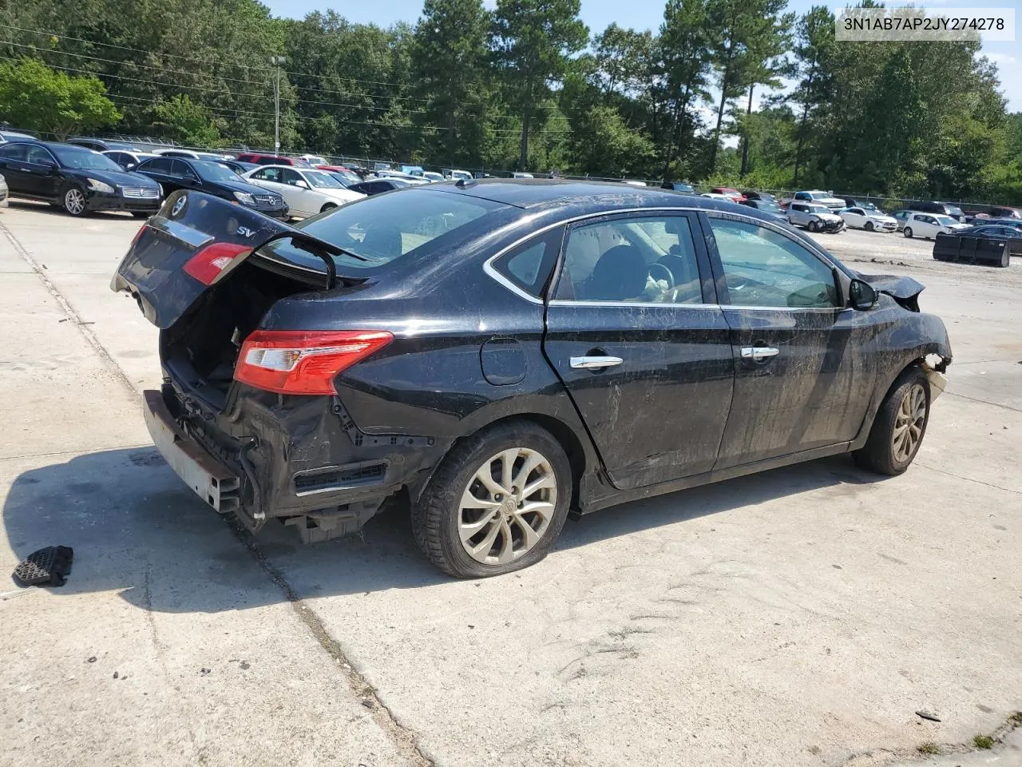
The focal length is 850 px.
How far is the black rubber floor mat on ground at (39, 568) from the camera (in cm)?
338.7
